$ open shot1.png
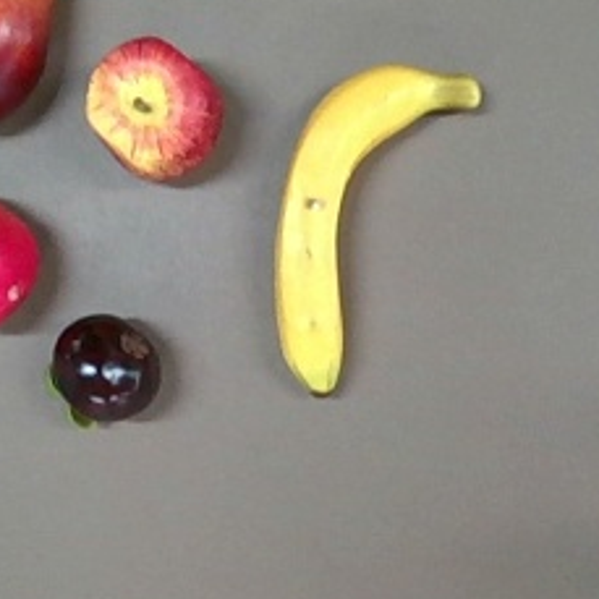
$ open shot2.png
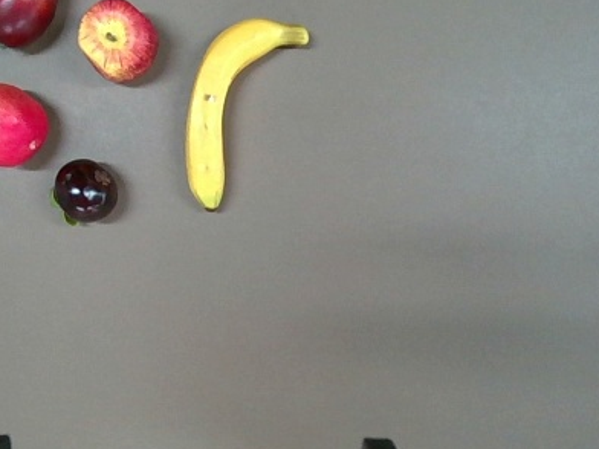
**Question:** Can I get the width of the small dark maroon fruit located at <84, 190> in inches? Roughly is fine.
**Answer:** ~2 inches

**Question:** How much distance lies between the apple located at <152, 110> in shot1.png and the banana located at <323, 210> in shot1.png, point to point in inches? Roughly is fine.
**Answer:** ~4 inches

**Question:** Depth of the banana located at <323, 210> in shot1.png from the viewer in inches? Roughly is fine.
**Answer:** ~21 inches

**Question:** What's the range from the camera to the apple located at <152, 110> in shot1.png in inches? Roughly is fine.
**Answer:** ~20 inches

